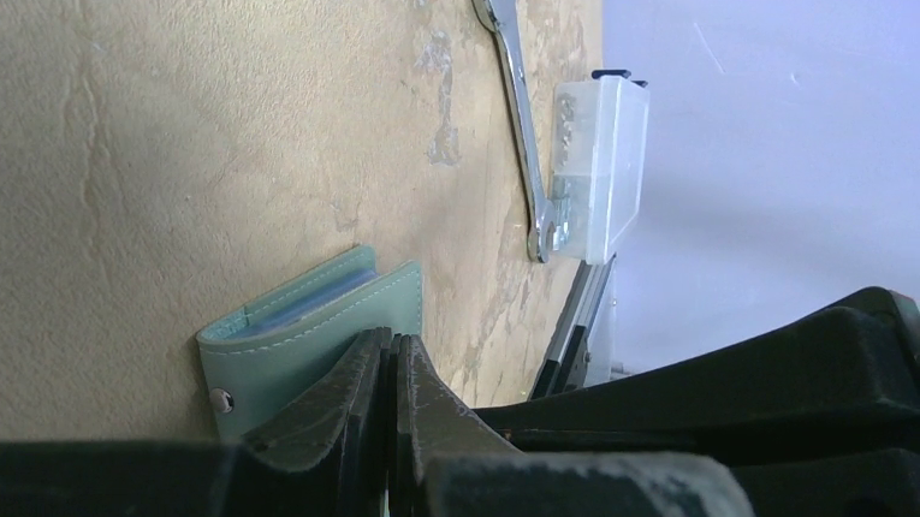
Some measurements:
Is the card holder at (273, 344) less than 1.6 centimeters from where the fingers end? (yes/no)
No

